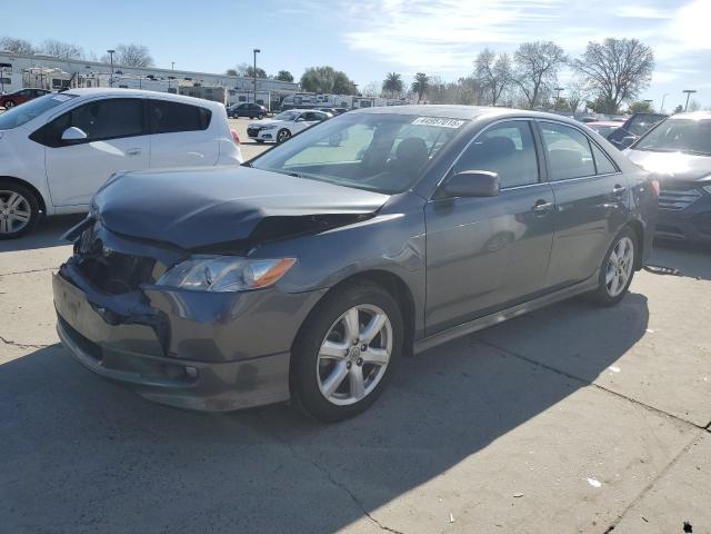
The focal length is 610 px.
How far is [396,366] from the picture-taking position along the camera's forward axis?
11.1 feet

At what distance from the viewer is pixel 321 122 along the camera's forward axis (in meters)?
4.81

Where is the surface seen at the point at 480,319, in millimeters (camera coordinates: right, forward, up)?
(793, 3857, -335)

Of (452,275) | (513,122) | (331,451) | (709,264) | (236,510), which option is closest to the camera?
(236,510)

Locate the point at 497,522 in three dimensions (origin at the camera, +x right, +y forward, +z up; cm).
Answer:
(59, 255, -107)

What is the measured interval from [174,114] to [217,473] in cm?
584

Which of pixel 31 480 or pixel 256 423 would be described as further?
pixel 256 423

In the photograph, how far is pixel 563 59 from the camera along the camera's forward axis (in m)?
79.8

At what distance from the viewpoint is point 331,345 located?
3016 millimetres

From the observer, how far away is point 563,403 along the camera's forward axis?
11.9 ft

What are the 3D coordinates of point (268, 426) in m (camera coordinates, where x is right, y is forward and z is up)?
(-0.45, 3.14, -0.82)

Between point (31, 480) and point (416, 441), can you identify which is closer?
point (31, 480)

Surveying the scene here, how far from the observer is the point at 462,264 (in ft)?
11.7

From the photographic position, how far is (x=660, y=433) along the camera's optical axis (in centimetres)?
334

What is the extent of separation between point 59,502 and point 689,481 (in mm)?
2842

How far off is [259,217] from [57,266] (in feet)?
12.3

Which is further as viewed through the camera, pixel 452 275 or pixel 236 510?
pixel 452 275

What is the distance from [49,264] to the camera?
5.73 metres

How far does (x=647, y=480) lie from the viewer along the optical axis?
9.52 ft

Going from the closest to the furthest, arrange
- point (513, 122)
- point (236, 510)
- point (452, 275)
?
1. point (236, 510)
2. point (452, 275)
3. point (513, 122)

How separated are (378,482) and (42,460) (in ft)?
4.97

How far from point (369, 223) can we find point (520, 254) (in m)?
1.34

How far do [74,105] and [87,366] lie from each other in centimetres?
489
